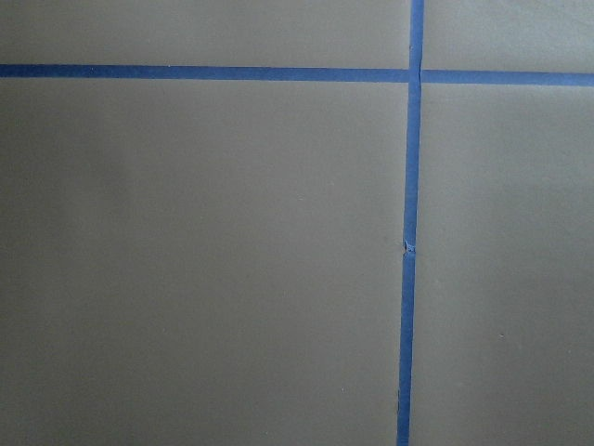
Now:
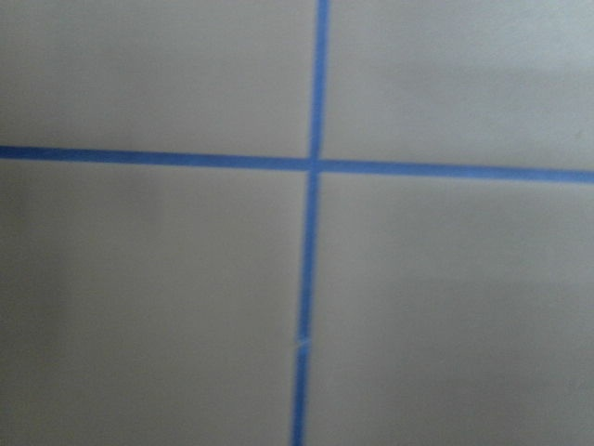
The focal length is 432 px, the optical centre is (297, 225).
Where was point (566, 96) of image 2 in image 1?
out of view
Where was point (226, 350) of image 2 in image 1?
[339, 257]
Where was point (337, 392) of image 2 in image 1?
[443, 291]
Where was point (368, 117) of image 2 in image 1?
[467, 25]
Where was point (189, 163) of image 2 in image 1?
[294, 80]
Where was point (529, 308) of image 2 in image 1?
out of view
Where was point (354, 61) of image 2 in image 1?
out of view
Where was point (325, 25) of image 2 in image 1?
out of view
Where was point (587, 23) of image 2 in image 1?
out of view
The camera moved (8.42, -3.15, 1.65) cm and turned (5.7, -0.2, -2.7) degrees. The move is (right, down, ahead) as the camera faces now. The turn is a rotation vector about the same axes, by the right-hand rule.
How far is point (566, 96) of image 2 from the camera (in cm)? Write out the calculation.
In image 1: out of view, so can't triangulate
Estimated depth: about 33.3 cm
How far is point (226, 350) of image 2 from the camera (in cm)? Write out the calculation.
In image 1: (339, 257)
Lens distortion: small
Without the rotation = (339, 257) rotated by (-5.7, 0.2, 2.7) degrees = (338, 303)
Parallax in x = 338 - 226 = 112 px
Pixels from centre = 338 - 297 = 41 px
Depth = (focal length * move right - pixels from centre * move ahead) / parallax = (432 * 8.42 - 41 * 1.65) / 112 = (3637.44 - 67.65) / 112 = 3569.79 / 112 = 31.9 cm
